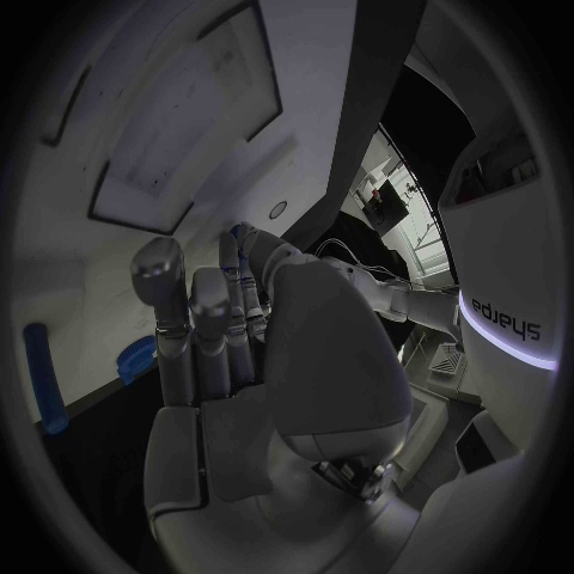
Operator: For this image, is the point at (396, 199) less than 70 cm away from the camera?
Robot: no
Operator: Check whether the point at (340, 142) lies at a greater depth than the point at (405, 184).
Robot: no
Operator: What is the Euclidean distance between the point at (301, 224) and the point at (405, 184)?
Robot: They're about 309.3 cm apart.
Operator: How far is the point at (139, 344) from me, looking through this camera?
Robot: 14.0 cm, roughly.
Operator: The point at (405, 153) closer than 30 cm to the lens?
Robot: no
Operator: Let me check the distance from the point at (340, 142) to the point at (139, 344).
Robot: My estimate is 28.4 cm.
Operator: Which is nearer to the camera, would you say: the point at (309, 138) or the point at (301, 224)?
Robot: The point at (309, 138) is in front.
